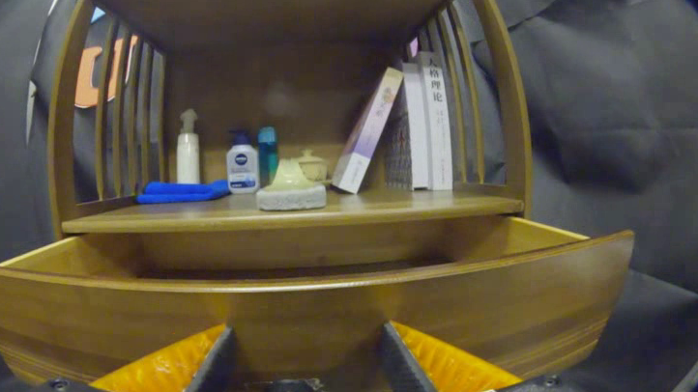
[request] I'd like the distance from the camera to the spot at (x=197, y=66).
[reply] About 55.6 cm.
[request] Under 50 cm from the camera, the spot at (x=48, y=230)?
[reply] Nope.
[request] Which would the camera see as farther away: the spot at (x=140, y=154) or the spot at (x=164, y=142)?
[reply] The spot at (x=164, y=142).
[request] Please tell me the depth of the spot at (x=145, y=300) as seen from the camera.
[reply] About 11.7 cm.
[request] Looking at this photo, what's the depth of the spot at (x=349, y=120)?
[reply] About 62.7 cm.
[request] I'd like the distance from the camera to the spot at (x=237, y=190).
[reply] About 55.7 cm.
